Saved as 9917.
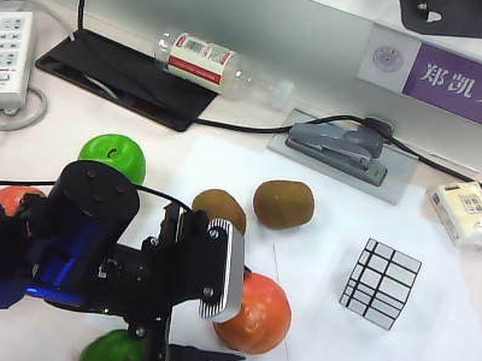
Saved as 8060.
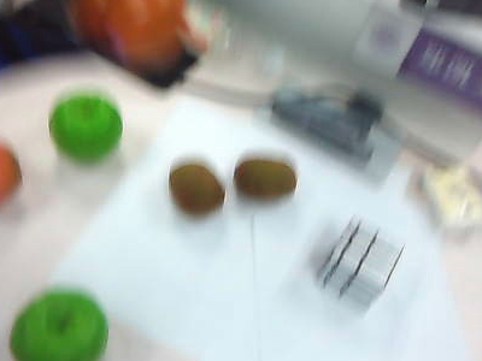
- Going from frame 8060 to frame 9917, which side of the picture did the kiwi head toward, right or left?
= right
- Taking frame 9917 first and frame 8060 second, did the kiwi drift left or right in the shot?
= left
